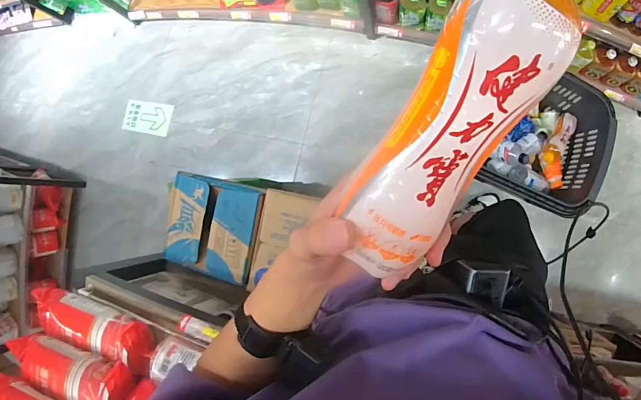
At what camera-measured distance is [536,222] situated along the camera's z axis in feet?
4.401

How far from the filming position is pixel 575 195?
943mm

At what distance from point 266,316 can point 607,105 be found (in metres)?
1.052

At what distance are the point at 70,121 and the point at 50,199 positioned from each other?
0.455 metres

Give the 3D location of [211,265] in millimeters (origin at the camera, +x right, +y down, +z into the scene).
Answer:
(-256, 148, 876)

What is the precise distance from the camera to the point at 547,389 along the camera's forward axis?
0.281 metres

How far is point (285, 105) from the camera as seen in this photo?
1460 millimetres

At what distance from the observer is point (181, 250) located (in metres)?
0.887

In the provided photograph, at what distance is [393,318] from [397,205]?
0.631 ft

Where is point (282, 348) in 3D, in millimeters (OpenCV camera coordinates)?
(-38, 138, 347)

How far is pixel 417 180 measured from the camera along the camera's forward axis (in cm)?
19.9

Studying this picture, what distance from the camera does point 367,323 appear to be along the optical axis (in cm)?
36.6

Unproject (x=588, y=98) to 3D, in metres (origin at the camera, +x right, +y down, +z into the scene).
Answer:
(0.755, -0.307, 0.896)

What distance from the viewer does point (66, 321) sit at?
0.555m

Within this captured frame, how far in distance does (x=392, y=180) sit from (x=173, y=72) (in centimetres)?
150.0

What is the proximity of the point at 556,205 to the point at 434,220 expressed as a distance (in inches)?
34.94

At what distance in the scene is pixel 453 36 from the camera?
0.167 metres
